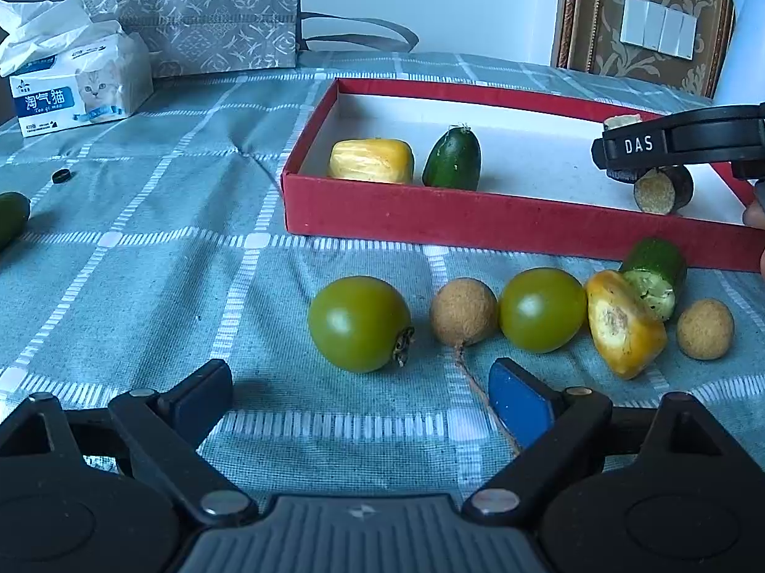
[INFO] more distant: the cut cucumber at pixel <655, 270> or the yellow fruit chunk at pixel <628, 334>: The cut cucumber
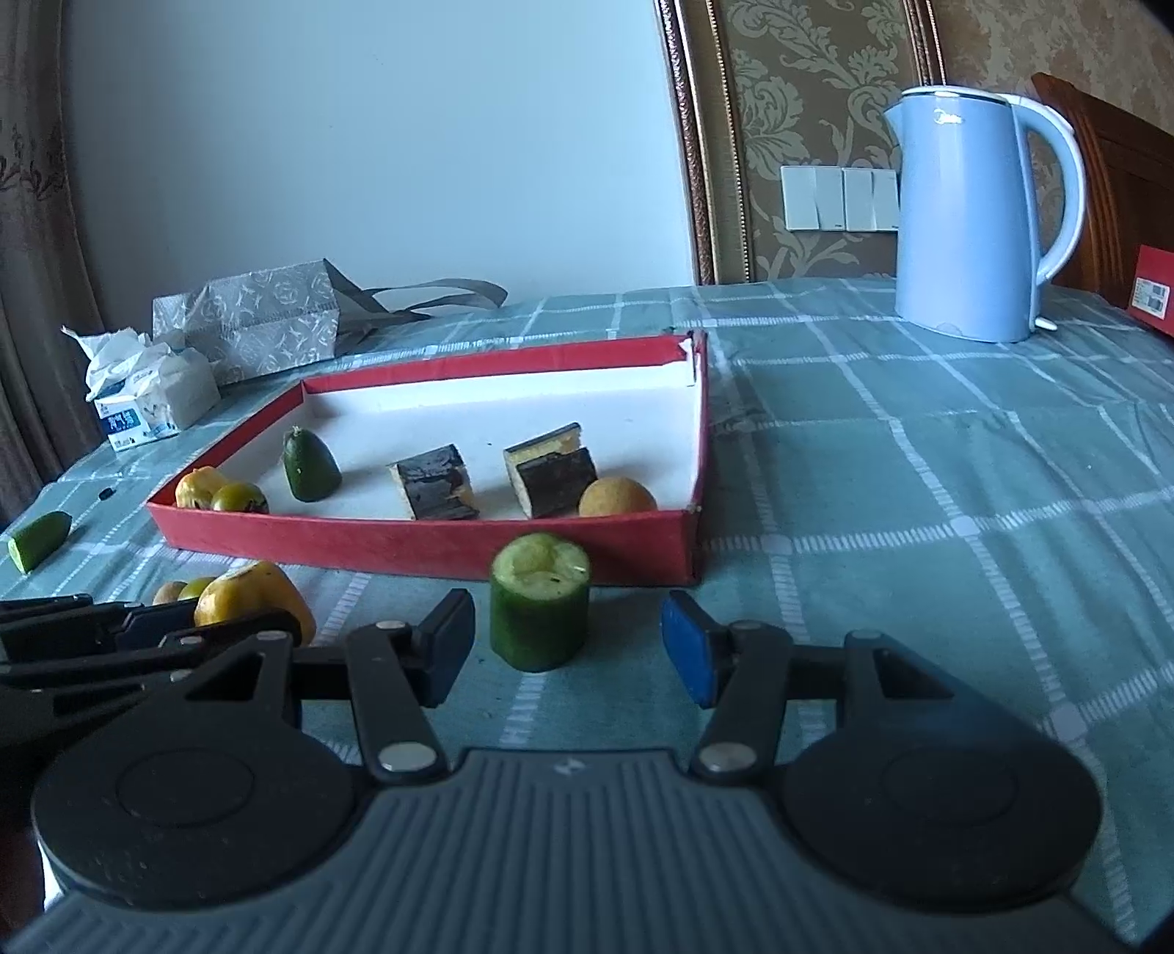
[INFO] more distant: the cucumber stub at pixel <540, 581> or the grey bag: The grey bag
